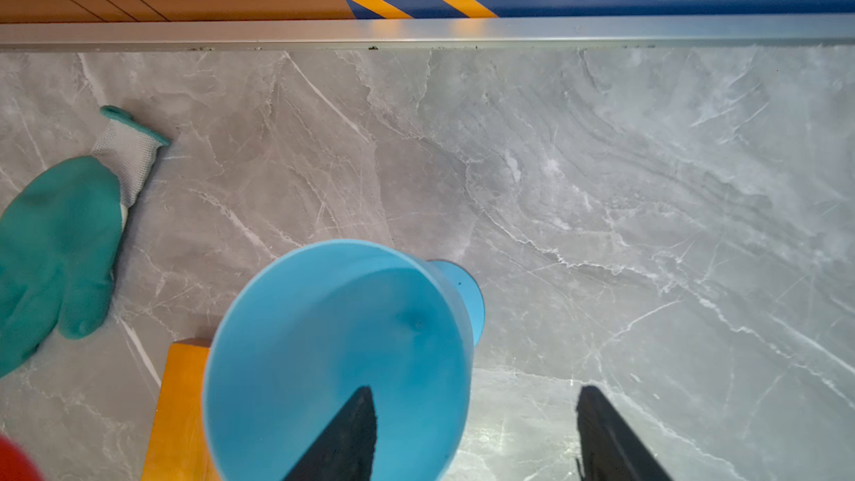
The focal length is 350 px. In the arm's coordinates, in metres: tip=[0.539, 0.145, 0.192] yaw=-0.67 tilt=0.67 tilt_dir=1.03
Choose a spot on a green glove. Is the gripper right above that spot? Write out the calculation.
Green glove: at (98, 189)
Spot straight below the gripper: (475, 393)
Gap right in the image: about -0.330 m
Gap up in the image: about 0.101 m
Image right, in the arm's axes = (cos(yaw), sin(yaw)) = (cos(-0.67), sin(-0.67)) = (0.784, -0.621)
Image up, in the arm's axes = (-sin(yaw), cos(yaw)) = (0.621, 0.784)
Move = gap right * image right + gap up * image up = -0.330 * (0.784, -0.621) + 0.101 * (0.621, 0.784) = (-0.196, 0.284) m
Target = tip + move = (0.539, 0.145) + (-0.196, 0.284) = (0.343, 0.429) m
Distance to move = sqrt((-0.196)^2 + 0.284^2) = 0.345 m
Lined up (within 0.02 m)? 0.345 >= 0.02, so no
